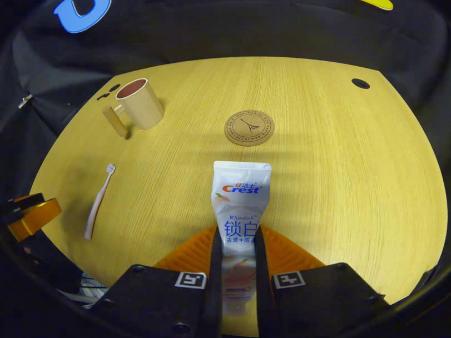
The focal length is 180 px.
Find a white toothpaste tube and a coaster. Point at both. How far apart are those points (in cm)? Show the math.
White toothpaste tube: at (242, 177), depth ~ 14.3 cm
Coaster: at (249, 126), depth ~ 33.0 cm
Offset in the image plane ~ 7.7 cm
Depth offset = 33.0 - 14.3 = 18.7 cm
Total distance = sqrt(offset in the image plane**2 + depth offset**2) = sqrt(7.7**2 + 18.7**2) = 20.2 cm
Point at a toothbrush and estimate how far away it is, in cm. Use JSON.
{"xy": [110, 166], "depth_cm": 30.1}
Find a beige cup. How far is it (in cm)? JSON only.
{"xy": [140, 104], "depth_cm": 31.0}
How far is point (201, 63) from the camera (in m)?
0.544
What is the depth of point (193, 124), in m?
0.352
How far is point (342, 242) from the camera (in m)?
0.182
